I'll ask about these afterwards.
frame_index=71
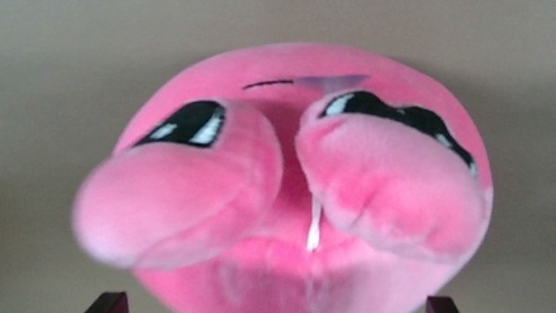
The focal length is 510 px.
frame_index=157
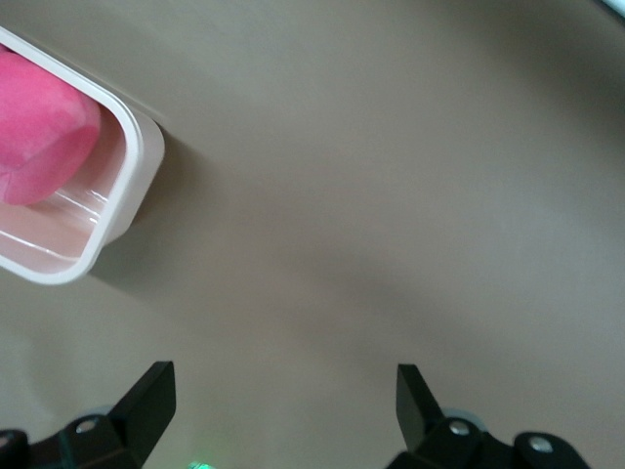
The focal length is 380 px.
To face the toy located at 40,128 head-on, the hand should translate 30.3 cm to the left and 15.1 cm up.
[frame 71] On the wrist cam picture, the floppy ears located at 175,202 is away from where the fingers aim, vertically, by 4.7 cm up.
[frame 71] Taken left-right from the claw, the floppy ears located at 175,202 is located 2.2 cm to the left.
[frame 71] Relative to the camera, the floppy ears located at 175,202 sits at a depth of 11.5 cm.
